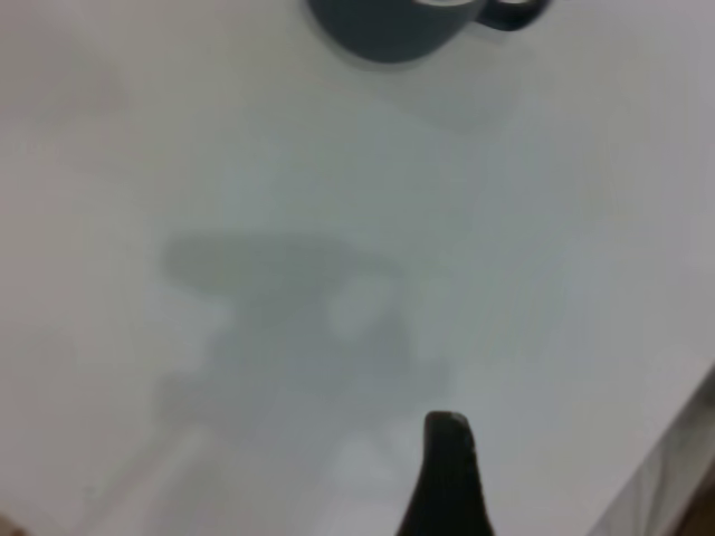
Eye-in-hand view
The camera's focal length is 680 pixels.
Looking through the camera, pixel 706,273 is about seventeen inches away.
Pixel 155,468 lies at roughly fourteen inches from the camera.
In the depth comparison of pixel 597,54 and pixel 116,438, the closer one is pixel 116,438.
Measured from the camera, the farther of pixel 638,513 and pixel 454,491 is pixel 638,513.
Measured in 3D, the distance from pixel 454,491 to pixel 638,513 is fifteen inches.
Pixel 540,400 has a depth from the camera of sixteen inches.
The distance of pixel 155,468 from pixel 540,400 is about nine inches.
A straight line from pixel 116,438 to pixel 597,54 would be fourteen inches long.
